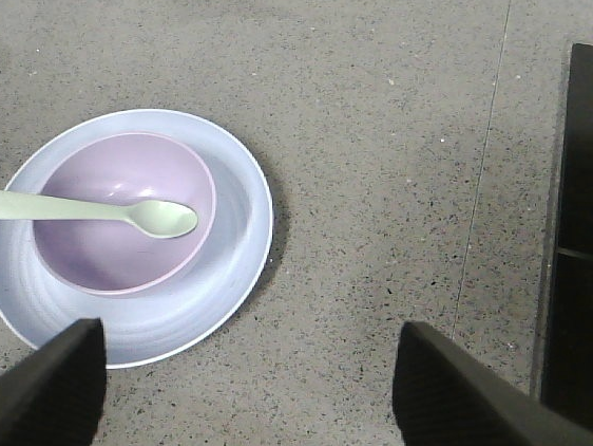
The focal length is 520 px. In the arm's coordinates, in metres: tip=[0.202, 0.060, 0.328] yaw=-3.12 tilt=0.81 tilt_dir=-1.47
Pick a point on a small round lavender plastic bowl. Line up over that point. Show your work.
Small round lavender plastic bowl: pixel (106, 259)
Going straight down, the gripper lands at: (275, 433)
Gap right in the image ≈ -0.129 m
Gap up in the image ≈ 0.123 m
Image right, in the arm's axes = (cos(yaw), sin(yaw)) = (cos(-3.12), sin(-3.12)) = (-1.000, -0.022)
Image up, in the arm's axes = (-sin(yaw), cos(yaw)) = (0.022, -1.000)
Move = gap right × image right + gap up × image up = -0.129 × (-1.000, -0.022) + 0.123 × (0.022, -1.000) = (0.132, -0.120) m
New position = tip + move = (0.202, 0.060) + (0.132, -0.120) = (0.334, -0.060) m
Distance to move = √(0.132² + (-0.120)²) = 0.178 m
Already lined up (within 0.02 m)? 0.178 ≥ 0.02, so no
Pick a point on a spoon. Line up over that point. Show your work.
Spoon: pixel (157, 218)
Going straight down, the gripper lands at: (275, 433)
Gap right in the image ≈ -0.091 m
Gap up in the image ≈ 0.154 m
Image right, in the arm's axes = (cos(yaw), sin(yaw)) = (cos(-3.12), sin(-3.12)) = (-1.000, -0.022)
Image up, in the arm's axes = (-sin(yaw), cos(yaw)) = (0.022, -1.000)
Move = gap right × image right + gap up × image up = -0.091 × (-1.000, -0.022) + 0.154 × (0.022, -1.000) = (0.094, -0.152) m
New position = tip + move = (0.202, 0.060) + (0.094, -0.152) = (0.296, -0.092) m
Distance to move = √(0.094² + (-0.152)²) = 0.179 m
Already lined up (within 0.02 m)? 0.179 ≥ 0.02, so no
